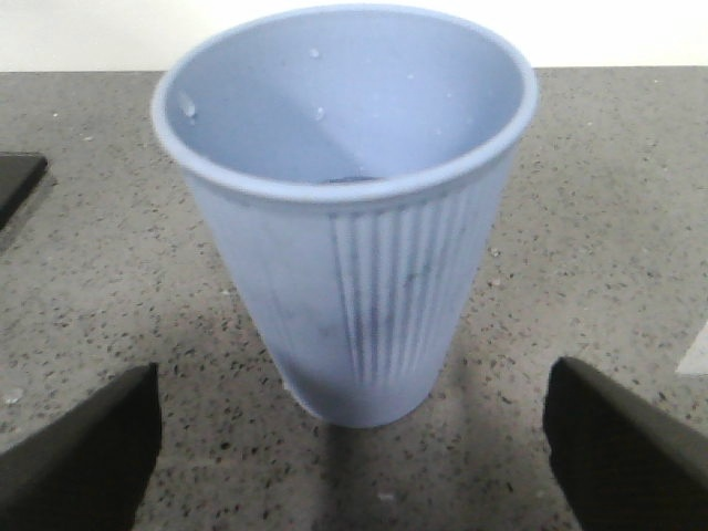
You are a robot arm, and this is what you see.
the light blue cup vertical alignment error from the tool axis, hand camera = 5 centimetres up
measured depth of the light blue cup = 16 centimetres
